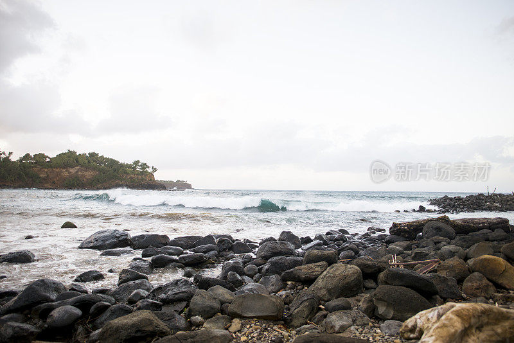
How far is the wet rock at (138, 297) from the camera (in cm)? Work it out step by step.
Endpoints: (127, 302), (147, 292)
Physical size: about 35.1 cm
Size in pixels = sqrt((147 - 127)^2 + (302 - 292)^2) = 22 px
Focal length: about 240 px
Distance = focal length * physical size / size in pixels = 240 * 35.1 / 22 = 382.9 cm
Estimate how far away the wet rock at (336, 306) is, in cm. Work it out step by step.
Endpoints: (324, 307), (350, 302)
Physical size: about 34.2 cm
Size in pixels = sqrt((350 - 324)^2 + (307 - 302)^2) = 26 px
Distance = focal length * physical size / size in pixels = 240 * 34.2 / 26 = 315.7 cm
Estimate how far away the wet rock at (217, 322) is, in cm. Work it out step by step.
Endpoints: (204, 322), (230, 323)
Physical size: about 31.2 cm
Size in pixels = sqrt((230 - 204)^2 + (323 - 322)^2) = 26 px
Distance = focal length * physical size / size in pixels = 240 * 31.2 / 26 = 288.0 cm
